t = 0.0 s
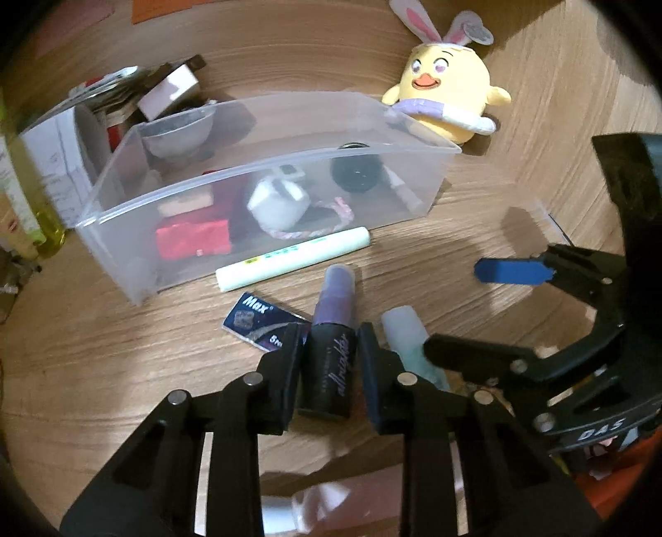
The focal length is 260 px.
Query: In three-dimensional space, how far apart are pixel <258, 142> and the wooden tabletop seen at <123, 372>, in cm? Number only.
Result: 25.0
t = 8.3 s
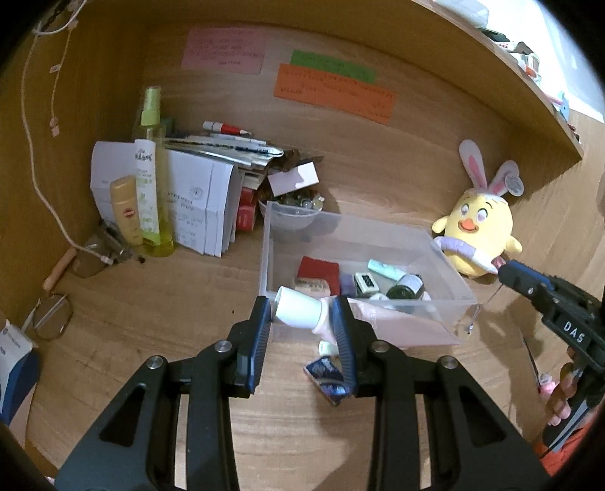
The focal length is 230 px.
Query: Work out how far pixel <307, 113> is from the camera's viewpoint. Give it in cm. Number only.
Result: 34.8
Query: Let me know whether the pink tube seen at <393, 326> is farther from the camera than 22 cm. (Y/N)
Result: N
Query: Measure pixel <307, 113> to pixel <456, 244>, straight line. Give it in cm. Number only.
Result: 35.1
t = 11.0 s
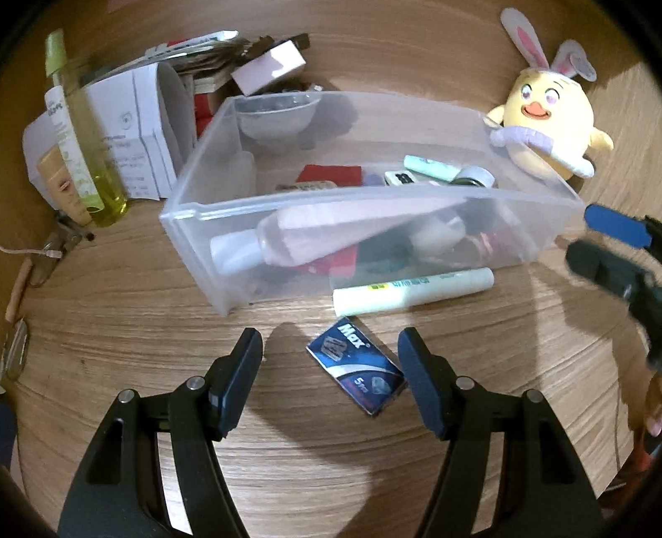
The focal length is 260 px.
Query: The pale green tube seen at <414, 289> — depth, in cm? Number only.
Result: 13.8
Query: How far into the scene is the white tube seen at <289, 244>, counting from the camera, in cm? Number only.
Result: 10.3
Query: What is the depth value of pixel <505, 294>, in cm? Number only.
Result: 15.4
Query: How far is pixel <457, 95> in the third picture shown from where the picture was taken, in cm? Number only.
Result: 28.9
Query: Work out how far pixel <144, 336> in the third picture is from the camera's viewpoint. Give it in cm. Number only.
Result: 12.5
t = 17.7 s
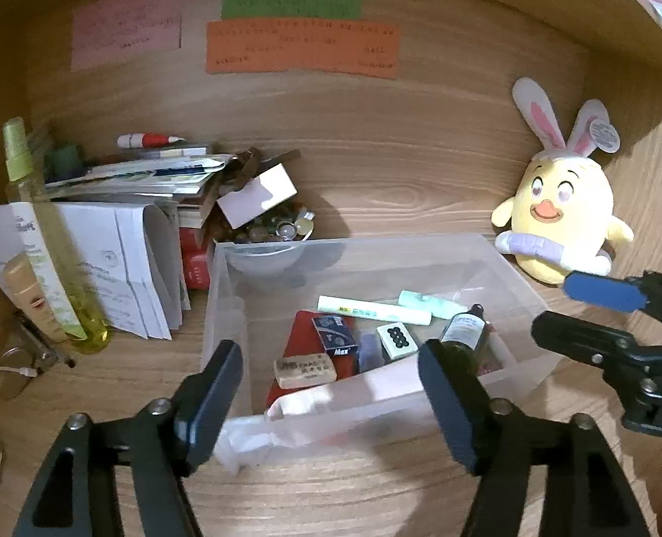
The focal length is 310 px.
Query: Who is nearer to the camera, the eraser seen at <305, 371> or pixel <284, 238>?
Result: eraser seen at <305, 371>
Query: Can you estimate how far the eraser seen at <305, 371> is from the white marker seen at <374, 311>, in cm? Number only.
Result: 10.7
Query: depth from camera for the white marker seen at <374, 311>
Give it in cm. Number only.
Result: 28.3
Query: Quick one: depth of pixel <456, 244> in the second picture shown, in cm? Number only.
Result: 35.7
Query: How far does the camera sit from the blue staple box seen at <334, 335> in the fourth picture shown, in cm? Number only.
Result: 24.8
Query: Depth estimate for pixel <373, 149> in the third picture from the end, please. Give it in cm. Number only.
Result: 38.5
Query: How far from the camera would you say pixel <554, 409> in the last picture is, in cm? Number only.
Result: 20.6
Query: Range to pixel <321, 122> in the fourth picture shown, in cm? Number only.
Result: 31.9
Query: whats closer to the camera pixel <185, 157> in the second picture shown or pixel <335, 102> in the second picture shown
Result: pixel <185, 157> in the second picture shown
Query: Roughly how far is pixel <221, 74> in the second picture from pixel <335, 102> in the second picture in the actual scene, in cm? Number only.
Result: 20.0
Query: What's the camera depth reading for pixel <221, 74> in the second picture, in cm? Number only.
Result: 29.6
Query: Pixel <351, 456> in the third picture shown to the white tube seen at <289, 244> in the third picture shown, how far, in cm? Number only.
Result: 10.1
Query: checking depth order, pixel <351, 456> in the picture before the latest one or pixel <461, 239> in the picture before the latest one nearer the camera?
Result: pixel <351, 456> in the picture before the latest one
